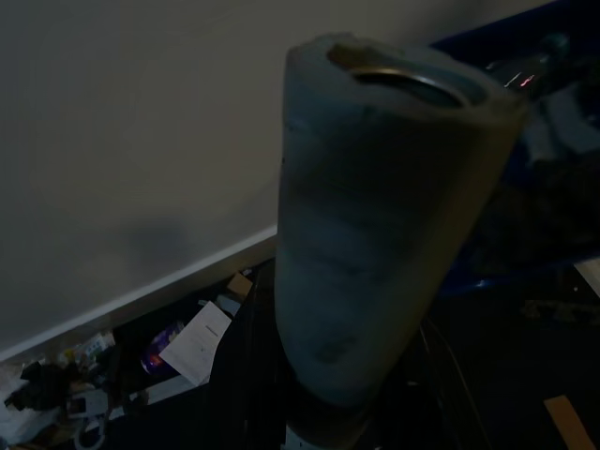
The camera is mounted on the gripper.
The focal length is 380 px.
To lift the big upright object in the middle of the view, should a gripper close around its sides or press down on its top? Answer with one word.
Sides
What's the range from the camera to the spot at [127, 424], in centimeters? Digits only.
61.8
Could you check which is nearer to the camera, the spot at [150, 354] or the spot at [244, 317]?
spot at [244, 317]
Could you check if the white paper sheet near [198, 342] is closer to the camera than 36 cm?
no
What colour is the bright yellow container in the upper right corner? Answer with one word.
Blue
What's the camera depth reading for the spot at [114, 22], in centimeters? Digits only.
29.4
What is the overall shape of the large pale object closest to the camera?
A tapered cylinder
